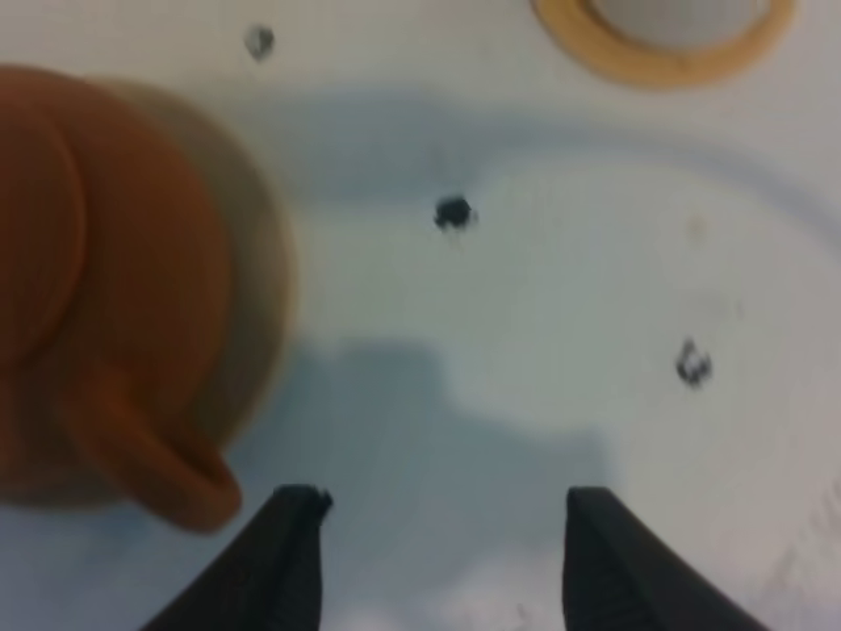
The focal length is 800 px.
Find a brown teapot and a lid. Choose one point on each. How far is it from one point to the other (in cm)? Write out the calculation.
Brown teapot: pixel (114, 250), depth ≈ 14.9 cm
Lid: pixel (42, 203), depth ≈ 14.4 cm
Difference in the image plane ≈ 1.3 cm
Depth difference = 14.9 - 14.4 = 0.5 cm
Total distance = sqrt(difference in the image plane^2 + depth difference^2) = sqrt(1.3^2 + 0.5^2) = 1.4 cm
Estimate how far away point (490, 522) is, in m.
0.197
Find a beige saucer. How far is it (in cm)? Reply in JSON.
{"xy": [573, 23], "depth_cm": 21.5}
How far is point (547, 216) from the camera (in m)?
0.209
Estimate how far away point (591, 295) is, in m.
0.205
